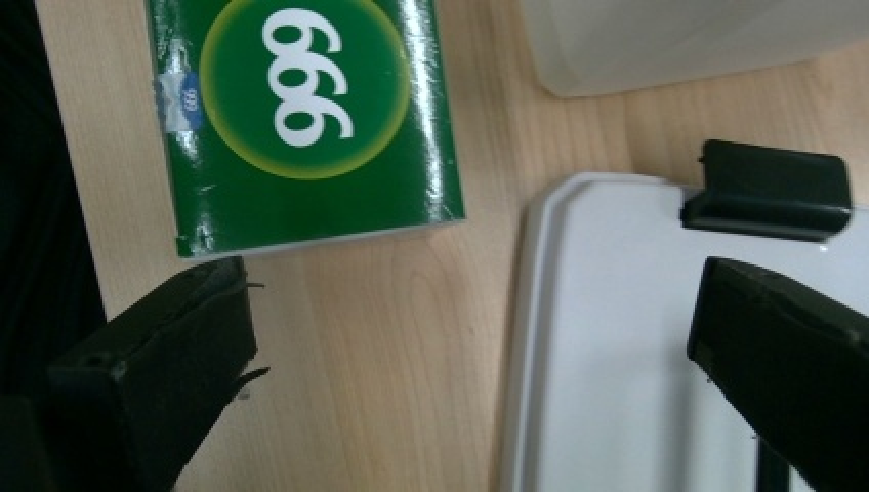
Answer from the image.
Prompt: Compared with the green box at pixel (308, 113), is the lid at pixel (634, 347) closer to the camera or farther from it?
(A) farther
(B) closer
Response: (A) farther

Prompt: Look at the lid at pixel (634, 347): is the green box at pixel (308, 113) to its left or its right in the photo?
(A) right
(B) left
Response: (B) left

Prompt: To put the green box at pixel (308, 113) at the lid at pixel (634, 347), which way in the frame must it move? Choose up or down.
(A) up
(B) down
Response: (B) down

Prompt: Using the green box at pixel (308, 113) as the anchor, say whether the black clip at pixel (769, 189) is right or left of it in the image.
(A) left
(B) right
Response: (B) right

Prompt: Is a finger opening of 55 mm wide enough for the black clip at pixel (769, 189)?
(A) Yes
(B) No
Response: (A) Yes

